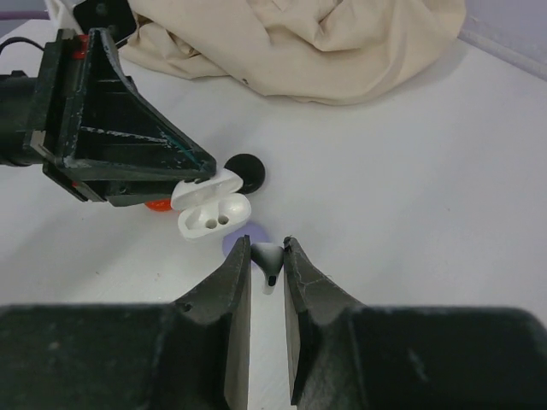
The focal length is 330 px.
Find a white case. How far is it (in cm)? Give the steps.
Position in the image: (215, 211)
Edge pixels: (179, 216), (244, 196)
Size in the image = sqrt((244 - 179)^2 + (216 - 196)^2) = 68 px
Physical size ≈ 4.2 cm
Distance = focal length * physical size / size in the image = 330 * 4.2 / 68 = 20.4 cm
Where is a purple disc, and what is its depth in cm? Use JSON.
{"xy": [259, 235], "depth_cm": 34.5}
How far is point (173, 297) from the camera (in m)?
0.340
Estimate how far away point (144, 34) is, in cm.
46.1
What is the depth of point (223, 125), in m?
0.422
